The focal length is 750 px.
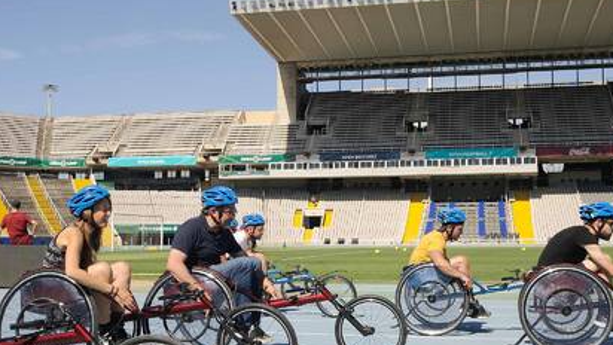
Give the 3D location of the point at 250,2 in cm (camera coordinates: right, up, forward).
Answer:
(-326, 990, 4416)

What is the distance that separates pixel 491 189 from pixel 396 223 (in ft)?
28.7

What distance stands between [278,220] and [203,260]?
4761 centimetres

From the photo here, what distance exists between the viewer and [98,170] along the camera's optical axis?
6329 cm

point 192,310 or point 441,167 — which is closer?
point 192,310

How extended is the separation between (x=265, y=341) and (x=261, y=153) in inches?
2052

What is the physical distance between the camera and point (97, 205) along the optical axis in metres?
5.73

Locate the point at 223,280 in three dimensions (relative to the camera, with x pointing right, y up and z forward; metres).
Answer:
(-0.72, -0.94, 6.50)

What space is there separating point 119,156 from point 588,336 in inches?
2251

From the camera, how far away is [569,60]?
2260 inches

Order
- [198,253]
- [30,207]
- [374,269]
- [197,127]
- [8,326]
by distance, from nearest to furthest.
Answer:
1. [8,326]
2. [198,253]
3. [374,269]
4. [30,207]
5. [197,127]

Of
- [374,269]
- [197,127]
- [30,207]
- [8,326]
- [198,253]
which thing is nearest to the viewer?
[8,326]

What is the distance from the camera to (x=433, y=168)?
2138 inches

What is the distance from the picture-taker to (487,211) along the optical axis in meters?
51.9

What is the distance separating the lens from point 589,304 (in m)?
7.27

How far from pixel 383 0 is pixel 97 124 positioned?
3282cm

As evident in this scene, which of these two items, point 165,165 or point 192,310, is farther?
point 165,165

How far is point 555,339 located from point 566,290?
0.50 meters

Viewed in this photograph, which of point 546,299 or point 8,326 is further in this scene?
point 546,299

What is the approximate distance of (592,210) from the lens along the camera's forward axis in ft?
25.2

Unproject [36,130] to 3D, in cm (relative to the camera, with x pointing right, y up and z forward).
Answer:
(-2362, 371, 6539)

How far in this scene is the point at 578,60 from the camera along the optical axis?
188 feet

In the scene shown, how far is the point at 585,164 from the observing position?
2249 inches
